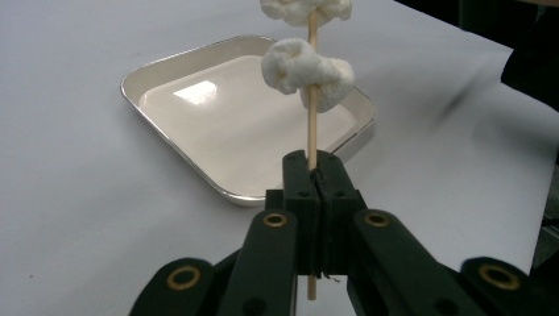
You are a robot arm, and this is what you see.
Estimate the real-world distance between pixel 389,145 and pixel 361,34. In cm, please. Just the number. -> 21.2
When you look at this picture and think about how far things are from the camera, which would you say is nearer, pixel 17,156 or pixel 361,34? -> pixel 17,156
Let me know the depth of pixel 495,181. In cm, please. Just the number. -> 21.4
depth from camera for pixel 318,73
In cm, please. Just the number. -> 9.7
Guess how far pixel 389,145 is from the lens. In cm, please. Just the number. -> 22.3
From this vantage point, how far off is pixel 88,271, in cm? Just the number. -> 12.9
Could you estimate how far pixel 88,104 is from the camera, in cm? Just the number. -> 20.2
